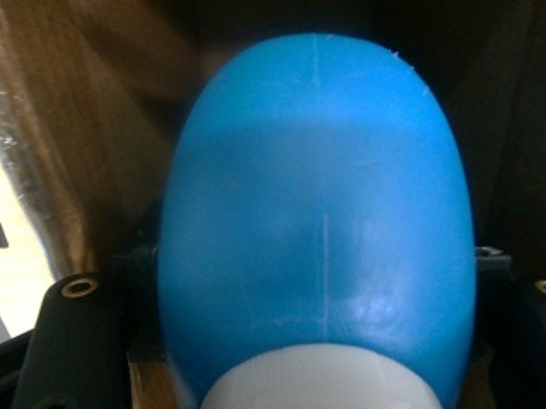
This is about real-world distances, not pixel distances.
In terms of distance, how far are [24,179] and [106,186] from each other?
0.024m

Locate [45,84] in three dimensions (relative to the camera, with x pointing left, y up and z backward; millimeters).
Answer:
(39, 21, -62)

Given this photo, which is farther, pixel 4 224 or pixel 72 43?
pixel 4 224

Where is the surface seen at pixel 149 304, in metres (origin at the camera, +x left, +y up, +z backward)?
(0.027, -0.022, -0.080)

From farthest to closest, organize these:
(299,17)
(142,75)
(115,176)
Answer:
(299,17), (142,75), (115,176)

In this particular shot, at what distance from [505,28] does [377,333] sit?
7.6cm

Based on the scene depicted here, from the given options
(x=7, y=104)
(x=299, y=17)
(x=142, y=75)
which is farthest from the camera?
(x=299, y=17)

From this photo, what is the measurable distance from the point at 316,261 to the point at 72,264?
4.3cm

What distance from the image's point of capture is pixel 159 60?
127mm

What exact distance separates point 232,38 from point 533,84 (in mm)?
155

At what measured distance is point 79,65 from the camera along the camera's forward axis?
0.238ft

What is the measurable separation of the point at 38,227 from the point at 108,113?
34mm

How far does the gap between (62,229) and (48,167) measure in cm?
1.2

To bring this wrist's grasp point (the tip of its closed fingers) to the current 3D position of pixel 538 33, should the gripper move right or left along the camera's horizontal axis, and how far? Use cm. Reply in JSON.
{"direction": "right", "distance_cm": 4.9}

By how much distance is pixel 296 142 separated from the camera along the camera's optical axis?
6.8cm

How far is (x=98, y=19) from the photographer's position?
82 mm

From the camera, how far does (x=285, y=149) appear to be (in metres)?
0.068

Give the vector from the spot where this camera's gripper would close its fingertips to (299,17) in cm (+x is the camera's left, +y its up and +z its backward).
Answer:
(-0.9, 10.5, -8.0)

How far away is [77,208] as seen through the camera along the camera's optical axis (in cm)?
6.9

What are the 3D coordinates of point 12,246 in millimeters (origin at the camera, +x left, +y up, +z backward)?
(201, -32, -275)

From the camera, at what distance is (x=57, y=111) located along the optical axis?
64 millimetres

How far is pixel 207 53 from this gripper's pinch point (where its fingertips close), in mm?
132

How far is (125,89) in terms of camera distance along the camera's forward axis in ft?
0.313

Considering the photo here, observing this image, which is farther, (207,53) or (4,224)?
(4,224)

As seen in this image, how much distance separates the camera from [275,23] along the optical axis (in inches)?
7.68

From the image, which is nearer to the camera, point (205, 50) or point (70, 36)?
point (70, 36)

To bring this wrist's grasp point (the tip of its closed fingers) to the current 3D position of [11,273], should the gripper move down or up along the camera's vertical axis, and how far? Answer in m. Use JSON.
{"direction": "down", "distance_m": 0.048}
